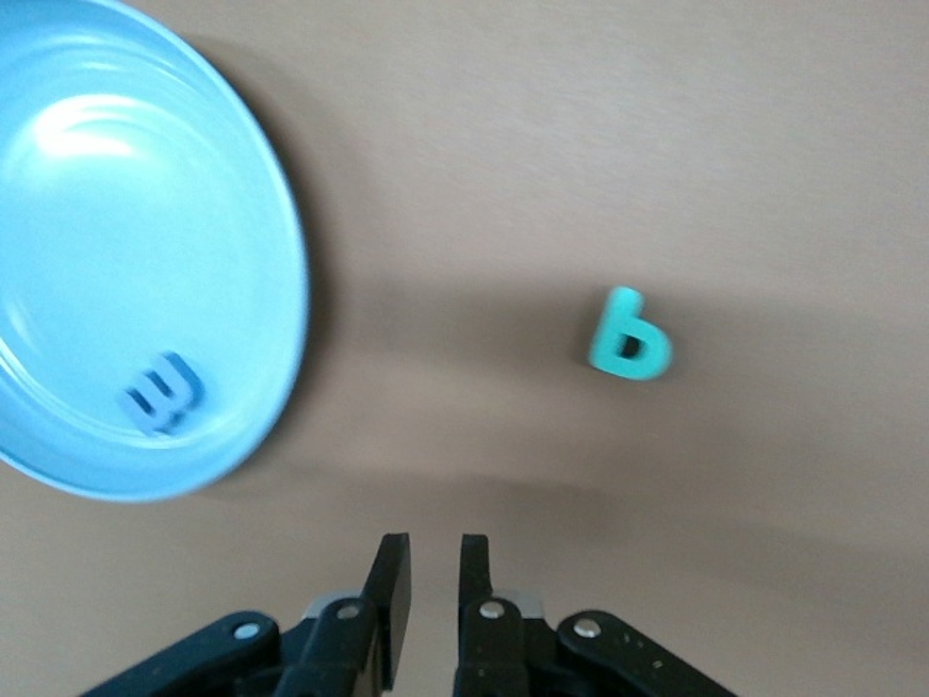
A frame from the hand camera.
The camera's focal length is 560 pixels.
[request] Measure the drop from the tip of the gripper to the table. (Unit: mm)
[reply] 70
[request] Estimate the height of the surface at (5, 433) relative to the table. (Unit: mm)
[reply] 19
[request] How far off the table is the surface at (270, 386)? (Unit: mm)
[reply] 17
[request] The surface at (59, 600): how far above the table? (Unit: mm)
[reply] 0
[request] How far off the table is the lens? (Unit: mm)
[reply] 210
